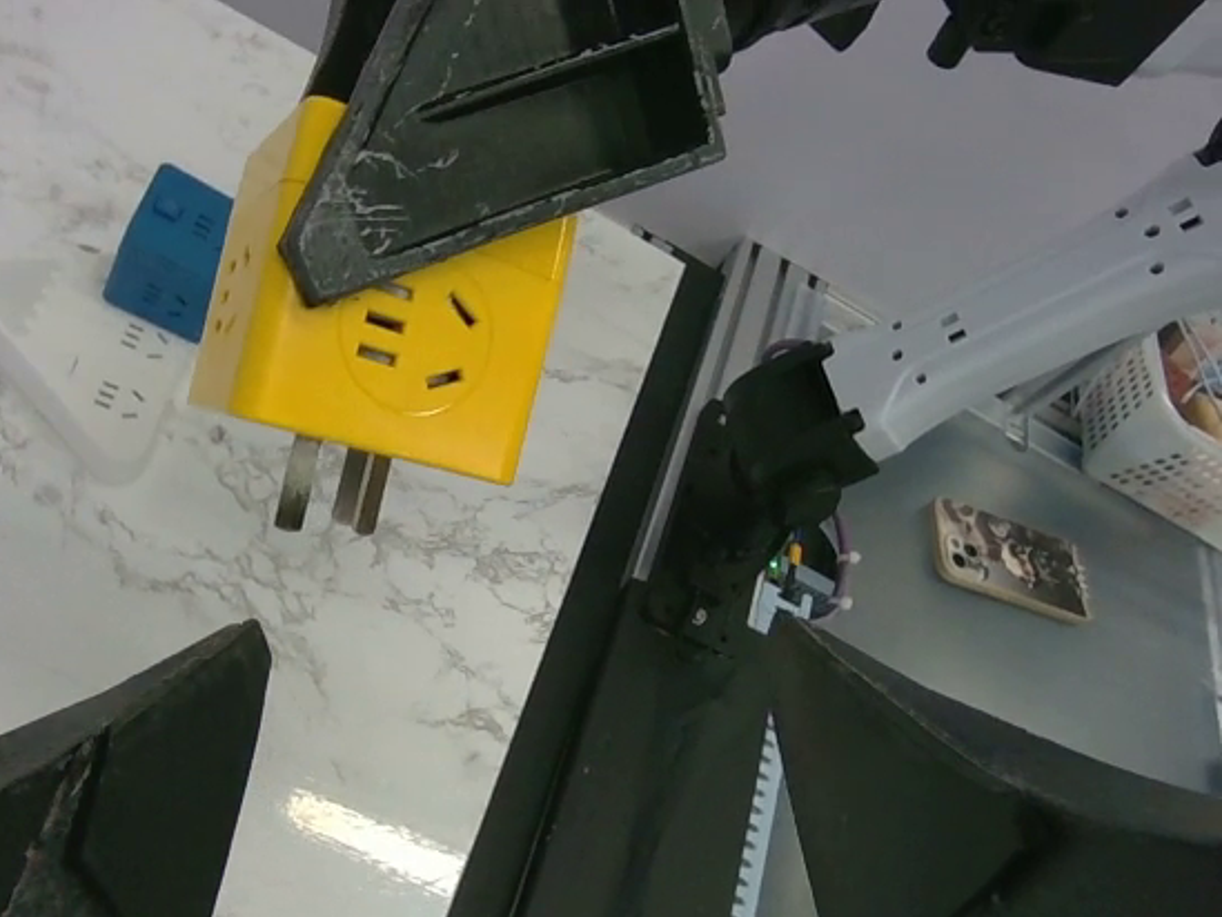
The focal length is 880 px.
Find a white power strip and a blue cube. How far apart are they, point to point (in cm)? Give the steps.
White power strip: at (101, 372), depth ~ 45.8 cm
Blue cube: at (165, 263), depth ~ 44.3 cm
Gap across the image ~ 6.7 cm
Depth gap = 45.8 - 44.3 = 1.5 cm
Distance = sqrt(gap across the image**2 + depth gap**2) = sqrt(6.7**2 + 1.5**2) = 6.9 cm
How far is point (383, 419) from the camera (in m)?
0.164
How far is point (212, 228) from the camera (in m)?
0.460
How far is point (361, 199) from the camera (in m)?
0.148
